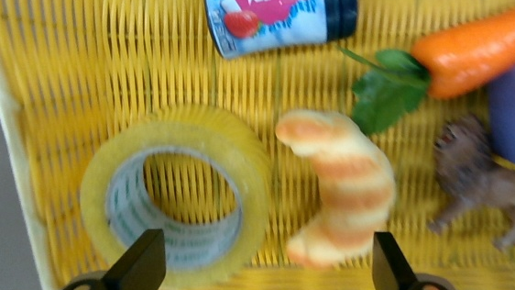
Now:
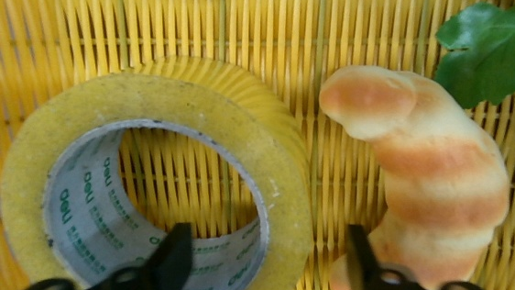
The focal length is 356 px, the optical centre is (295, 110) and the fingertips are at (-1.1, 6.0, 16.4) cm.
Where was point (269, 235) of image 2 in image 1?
[242, 216]
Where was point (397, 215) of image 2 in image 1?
[326, 204]
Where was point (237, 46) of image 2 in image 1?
[223, 95]
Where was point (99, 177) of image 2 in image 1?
[133, 182]
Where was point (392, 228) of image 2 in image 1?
[324, 213]
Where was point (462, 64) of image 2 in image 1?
[367, 107]
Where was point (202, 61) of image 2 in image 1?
[200, 106]
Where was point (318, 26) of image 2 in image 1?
[275, 83]
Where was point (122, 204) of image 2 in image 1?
[145, 200]
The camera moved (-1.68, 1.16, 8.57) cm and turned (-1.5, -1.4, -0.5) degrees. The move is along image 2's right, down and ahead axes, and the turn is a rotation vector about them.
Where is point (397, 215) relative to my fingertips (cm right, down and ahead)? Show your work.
Match in image 1: (326, 204)
Lens distortion: small
Corrected for the turn = (326, 204) rotated by (1.5, 1.4, 0.5) degrees = (334, 195)
Parallax in x = 334 − 397 = -63 px
Pixels from centre = 334 − 295 = 39 px
Depth = (focal length × move right − pixels from centre × move ahead) ÷ parallax = (356 × (-1.68) − 39 × 8.57) ÷ (-63) = (-598.08 − 334.23) ÷ (-63) = -932.31 ÷ (-63) = 14.8 cm
Right of the camera = (x − centre x) × depth ÷ focal length = (397 − 295) × 14.8 ÷ 356 = 4.2 cm
Down from the camera = (y − centre y) × depth ÷ focal length = (215 − 110) × 14.8 ÷ 356 = 4.4 cm
From the fingertips = (right, down, depth) − fingertips = (4.2, 4.4, 14.8) − (-1.1, 6.0, 16.4) = (5.3, -1.6, -1.6) cm
Is that point where the fingertips would close? no
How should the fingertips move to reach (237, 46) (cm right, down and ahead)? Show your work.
Match in image 1: (223, 95)
Lens distortion: small
Corrected for the turn = (223, 95) rotated by (1.5, 1.4, 0.5) degrees = (232, 85)
Parallax in y = 85 − 46 = 39 px
Pixels from centre = 85 − 110 = -25 px
Depth = (focal length × move down − pixels from centre × move ahead) ÷ parallax = (356 × 1.16 − (-25) × 8.57) ÷ 39 = (412.96 − (-214.25)) ÷ 39 = 627.21 ÷ 39 = 16.1 cm
Right of the camera = (x − centre x) × depth ÷ focal length = (237 − 295) × 16.1 ÷ 356 = -2.6 cm
Down from the camera = (y − centre y) × depth ÷ focal length = (46 − 110) × 16.1 ÷ 356 = -2.9 cm
From the fingertips = (right, down, depth) − fingertips = (-2.6, -2.9, 16.1) − (-1.1, 6.0, 16.4) = (-1.5, -8.9, -0.3) cm
Is that point where the fingertips would close? no
